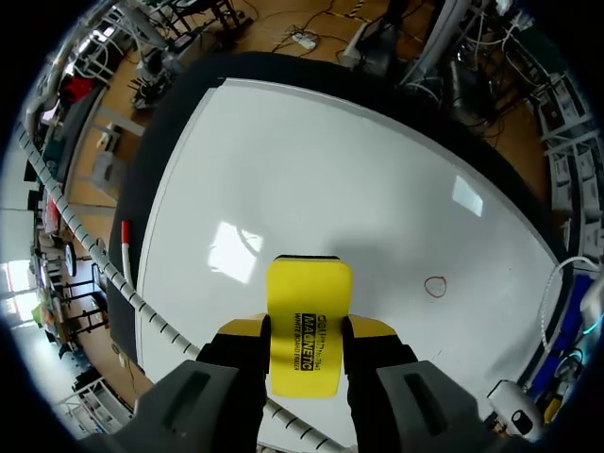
* **the point at <268, 137> depth estimate:** 209 millimeters
* **the point at <313, 162> → the point at <450, 370> length:** 354 millimeters
* **the point at <383, 244> z distance from camera:** 197 millimeters
